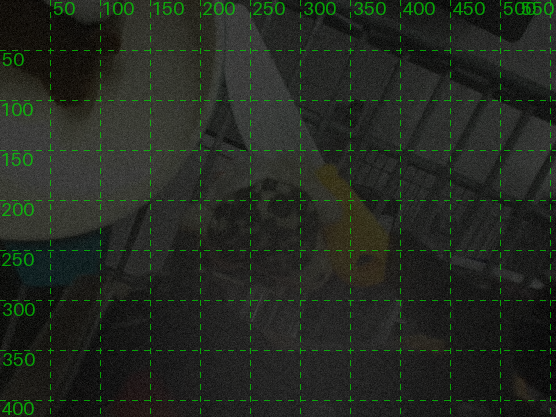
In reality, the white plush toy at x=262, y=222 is 6 cm wide.
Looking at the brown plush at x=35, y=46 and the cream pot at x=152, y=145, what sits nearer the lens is the brown plush.
